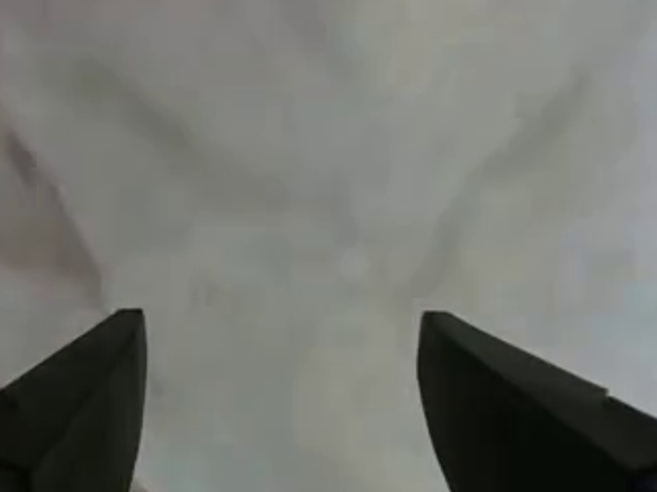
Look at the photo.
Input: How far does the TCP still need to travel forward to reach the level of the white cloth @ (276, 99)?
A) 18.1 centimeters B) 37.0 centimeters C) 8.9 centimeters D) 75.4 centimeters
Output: C
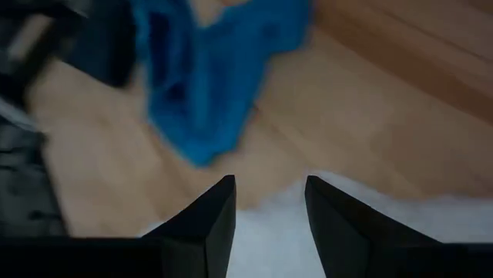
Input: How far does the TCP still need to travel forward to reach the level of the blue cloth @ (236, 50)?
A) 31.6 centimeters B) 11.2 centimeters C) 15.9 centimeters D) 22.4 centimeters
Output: D
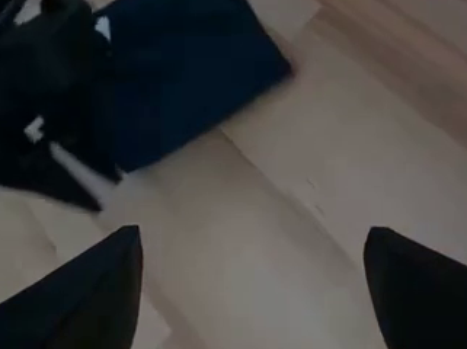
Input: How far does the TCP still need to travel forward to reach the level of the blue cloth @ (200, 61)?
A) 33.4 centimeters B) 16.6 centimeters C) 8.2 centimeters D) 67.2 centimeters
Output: A
